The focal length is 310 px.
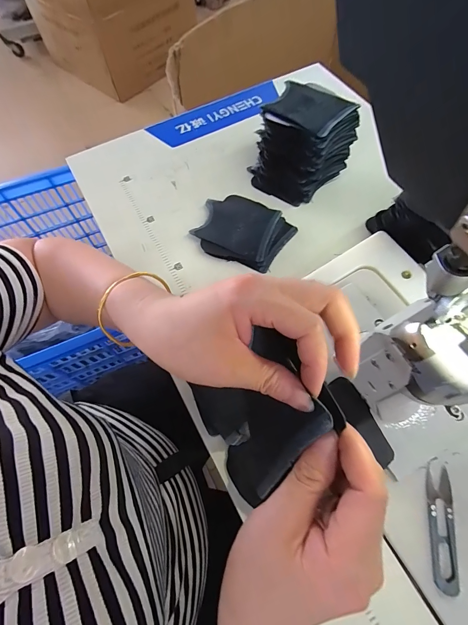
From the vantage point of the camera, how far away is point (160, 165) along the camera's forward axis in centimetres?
51.7

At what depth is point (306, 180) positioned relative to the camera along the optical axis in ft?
1.461

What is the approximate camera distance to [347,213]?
0.484m

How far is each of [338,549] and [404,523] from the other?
0.725ft

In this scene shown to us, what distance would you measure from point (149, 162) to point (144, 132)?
7.7cm

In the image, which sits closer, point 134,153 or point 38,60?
point 134,153

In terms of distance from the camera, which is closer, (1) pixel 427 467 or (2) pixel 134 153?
(1) pixel 427 467

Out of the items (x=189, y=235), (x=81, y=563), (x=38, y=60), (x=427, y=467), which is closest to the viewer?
(x=81, y=563)

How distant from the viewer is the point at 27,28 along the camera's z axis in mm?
1895

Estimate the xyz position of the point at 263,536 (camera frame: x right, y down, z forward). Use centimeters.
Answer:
(1.6, 12.2, 16.8)

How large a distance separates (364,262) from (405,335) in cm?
22.6

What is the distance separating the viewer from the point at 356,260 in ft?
1.352

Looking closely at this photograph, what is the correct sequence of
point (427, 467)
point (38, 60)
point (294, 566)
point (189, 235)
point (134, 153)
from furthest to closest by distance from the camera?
point (38, 60) > point (134, 153) > point (189, 235) > point (427, 467) > point (294, 566)

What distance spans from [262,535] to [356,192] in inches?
19.61

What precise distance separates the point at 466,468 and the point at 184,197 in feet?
1.627

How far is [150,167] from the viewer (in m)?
0.513

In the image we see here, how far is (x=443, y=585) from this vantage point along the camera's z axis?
277 mm

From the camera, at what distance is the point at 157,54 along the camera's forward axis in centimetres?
173.9

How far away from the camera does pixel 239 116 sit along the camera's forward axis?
1.916 feet

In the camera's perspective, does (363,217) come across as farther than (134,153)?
No

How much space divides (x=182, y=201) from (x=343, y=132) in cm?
25.2

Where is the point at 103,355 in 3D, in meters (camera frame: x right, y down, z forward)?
(-0.290, 0.095, 0.685)

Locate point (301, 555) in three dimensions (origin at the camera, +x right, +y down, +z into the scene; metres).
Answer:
(0.034, 0.123, 0.156)
